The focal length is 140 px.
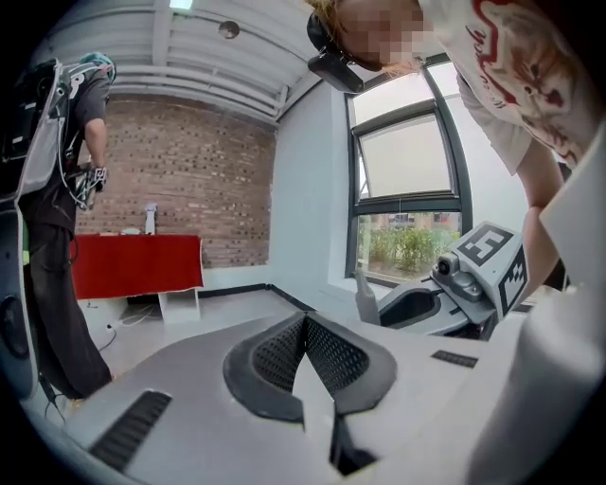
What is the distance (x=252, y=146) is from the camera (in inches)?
67.57

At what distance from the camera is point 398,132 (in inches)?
37.84

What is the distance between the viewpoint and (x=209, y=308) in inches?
47.77

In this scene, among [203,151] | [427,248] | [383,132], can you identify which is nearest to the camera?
[427,248]

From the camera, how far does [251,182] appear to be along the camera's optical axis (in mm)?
1776

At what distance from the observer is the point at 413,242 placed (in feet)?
3.149

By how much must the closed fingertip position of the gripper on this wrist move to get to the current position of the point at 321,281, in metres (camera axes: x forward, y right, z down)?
(1.100, 0.145, 0.299)

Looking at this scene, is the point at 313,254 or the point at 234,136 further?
the point at 234,136

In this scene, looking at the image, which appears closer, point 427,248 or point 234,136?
point 427,248

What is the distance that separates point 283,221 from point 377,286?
1235mm

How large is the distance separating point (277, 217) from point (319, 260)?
89.2cm

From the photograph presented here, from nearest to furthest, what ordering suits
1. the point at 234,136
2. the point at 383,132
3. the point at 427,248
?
the point at 427,248, the point at 383,132, the point at 234,136

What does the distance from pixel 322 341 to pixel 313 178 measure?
4.560 ft

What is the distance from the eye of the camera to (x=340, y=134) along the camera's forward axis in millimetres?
1165

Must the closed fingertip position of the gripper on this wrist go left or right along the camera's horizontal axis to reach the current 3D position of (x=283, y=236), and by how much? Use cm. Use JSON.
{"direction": "left", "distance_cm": 25.3}

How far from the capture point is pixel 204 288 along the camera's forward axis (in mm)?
1436

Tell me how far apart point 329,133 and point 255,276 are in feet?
6.188

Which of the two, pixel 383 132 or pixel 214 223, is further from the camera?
pixel 214 223

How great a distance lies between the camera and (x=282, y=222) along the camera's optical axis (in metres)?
1.723

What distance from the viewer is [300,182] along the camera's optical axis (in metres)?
1.456

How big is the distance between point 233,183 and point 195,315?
1.535m

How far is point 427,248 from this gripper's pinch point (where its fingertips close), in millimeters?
1195

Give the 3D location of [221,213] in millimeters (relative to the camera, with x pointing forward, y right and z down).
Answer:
(1568, -1004, -340)

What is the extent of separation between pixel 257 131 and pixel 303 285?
2206 mm

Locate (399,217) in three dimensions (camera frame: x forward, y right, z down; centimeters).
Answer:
(104.2, 78.7, -20.0)

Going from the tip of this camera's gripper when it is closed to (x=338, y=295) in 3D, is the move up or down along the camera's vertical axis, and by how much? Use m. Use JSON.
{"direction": "down", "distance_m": 0.367}

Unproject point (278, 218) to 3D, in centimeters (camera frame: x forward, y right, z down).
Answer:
(180.4, -32.3, -30.0)
